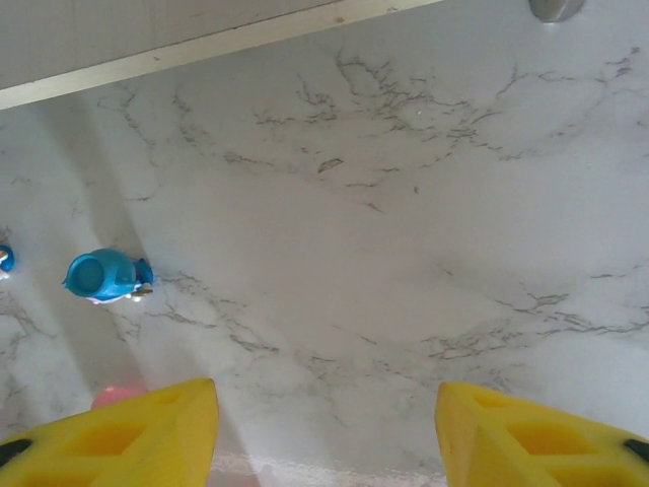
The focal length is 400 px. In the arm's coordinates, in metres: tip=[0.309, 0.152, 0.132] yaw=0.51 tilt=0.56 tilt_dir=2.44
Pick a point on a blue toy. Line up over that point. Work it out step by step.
Blue toy: pixel (102, 276)
Spot straight below the gripper: (376, 336)
Offset right in the picture ≈ -0.131 m
Offset up in the picture ≈ 0.031 m
Picture right, in the arm's axes = (cos(yaw), sin(yaw)) = (cos(0.51), sin(0.51)) = (0.873, 0.488)
Picture up, in the arm's axes = (-sin(yaw), cos(yaw)) = (-0.488, 0.873)
Move = offset right · picture right + offset up · picture up = -0.131 · (0.873, 0.488) + 0.031 · (-0.488, 0.873) = (-0.129, -0.037) m
Target = tip + move = (0.309, 0.152) + (-0.129, -0.037) = (0.180, 0.115) m
Distance to move = √((-0.129)² + (-0.037)²) = 0.134 m
Lined up before moving (within 0.02 m)? 0.134 ≥ 0.02, so no
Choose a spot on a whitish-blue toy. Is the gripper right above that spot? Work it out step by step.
Whitish-blue toy: pixel (7, 259)
Spot straight below the gripper: (376, 336)
Offset right in the picture ≈ -0.241 m
Offset up in the picture ≈ 0.043 m
Picture right, in the arm's axes = (cos(yaw), sin(yaw)) = (cos(0.51), sin(0.51)) = (0.873, 0.488)
Picture up, in the arm's axes = (-sin(yaw), cos(yaw)) = (-0.488, 0.873)
Move = offset right · picture right + offset up · picture up = -0.241 · (0.873, 0.488) + 0.043 · (-0.488, 0.873) = (-0.231, -0.080) m
Target = tip + move = (0.309, 0.152) + (-0.231, -0.080) = (0.078, 0.072) m
Distance to move = √((-0.231)² + (-0.080)²) = 0.244 m
Lined up (within 0.02 m)? 0.244 ≥ 0.02, so no
